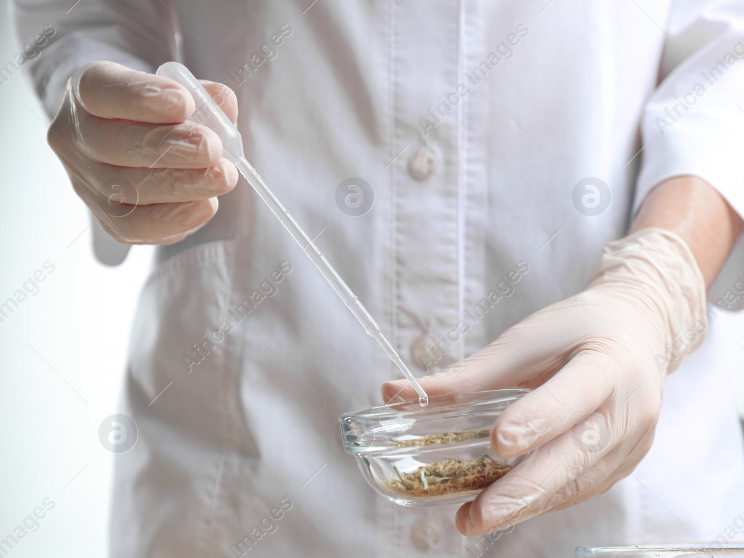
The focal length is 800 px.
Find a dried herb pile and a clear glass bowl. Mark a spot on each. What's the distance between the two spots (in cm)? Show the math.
Dried herb pile: pixel (449, 476), depth ~ 26.7 cm
Clear glass bowl: pixel (430, 447), depth ~ 26.3 cm
Offset in the image plane ~ 1.2 cm
Depth offset = 26.7 - 26.3 = 0.4 cm
Total distance = sqrt(offset in the image plane**2 + depth offset**2) = sqrt(1.2**2 + 0.4**2) = 1.3 cm
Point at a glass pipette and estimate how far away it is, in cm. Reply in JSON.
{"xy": [274, 203], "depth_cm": 29.1}
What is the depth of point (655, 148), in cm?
41.7
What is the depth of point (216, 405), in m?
0.392
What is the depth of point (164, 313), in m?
0.409
